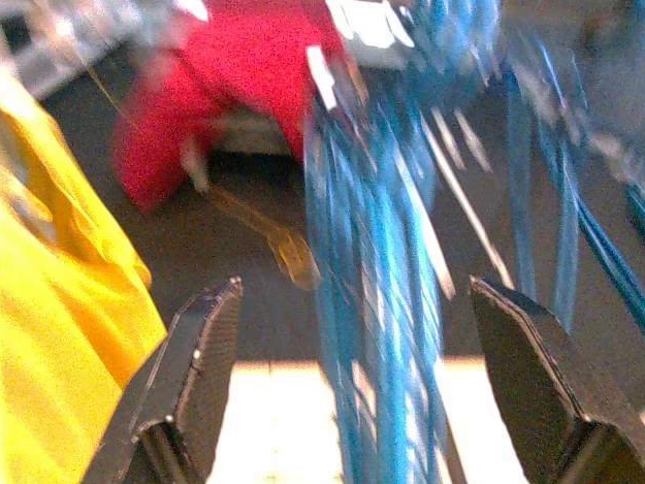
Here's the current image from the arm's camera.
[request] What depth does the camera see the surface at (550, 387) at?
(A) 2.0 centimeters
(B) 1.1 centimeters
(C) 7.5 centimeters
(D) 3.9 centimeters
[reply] (C) 7.5 centimeters
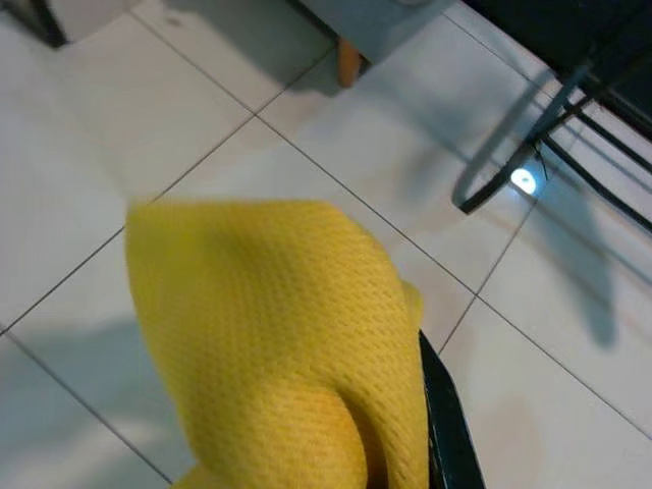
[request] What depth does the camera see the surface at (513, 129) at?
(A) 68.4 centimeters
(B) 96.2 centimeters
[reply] (B) 96.2 centimeters
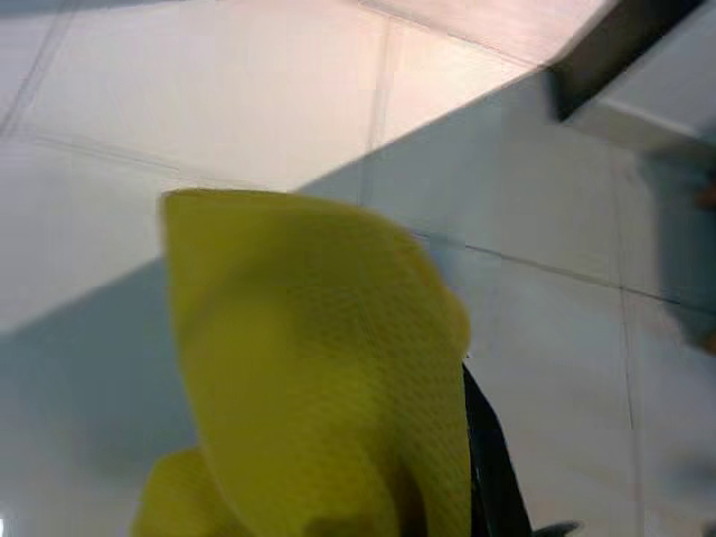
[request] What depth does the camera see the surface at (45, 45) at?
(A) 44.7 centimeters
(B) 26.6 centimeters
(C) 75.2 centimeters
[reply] (C) 75.2 centimeters
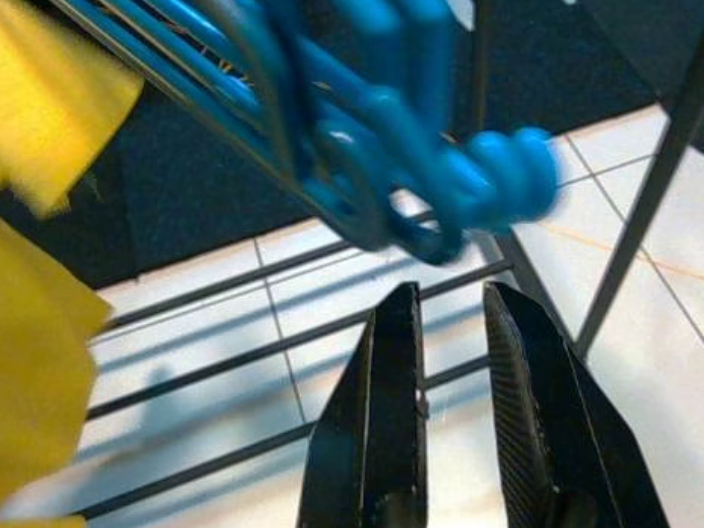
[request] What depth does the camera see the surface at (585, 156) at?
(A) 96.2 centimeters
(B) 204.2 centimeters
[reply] (A) 96.2 centimeters
